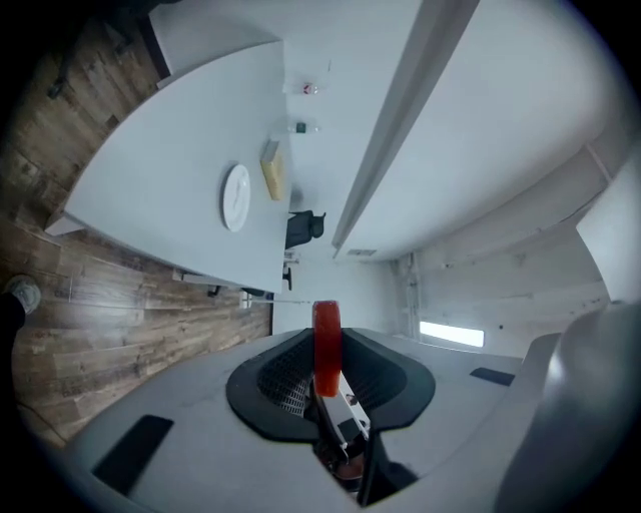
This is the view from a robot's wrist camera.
Kindly provide the distance between the surface at column 259, row 331 and the plate near column 235, row 196. [m] Roughly is fine.
My estimate is 2.9 m.

Distance of the plate near column 235, row 196 from the lens in m? Roughly is fine.
Maybe 0.3 m.

Does the camera see the surface at column 405, row 253 at a greater distance than the surface at column 234, row 231? Yes or no?
yes

Would you say the surface at column 318, row 188 sits under 0.7 m away from the camera? Yes or no?
no

What is the Euclidean distance between the surface at column 366, row 290 and the surface at column 234, row 231 in m? Roughly is fine.
Estimated: 3.5 m.

What's the range from the camera to the surface at column 373, row 246 in m? Roughly is fine.
Roughly 2.7 m.

Tell me the distance from the viewpoint to the surface at column 366, row 290. [m] Roughly is fine.
I'd estimate 3.5 m.

Compare the depth of the surface at column 259, row 331 and the surface at column 451, row 323; which is closer to the camera?
The surface at column 451, row 323.

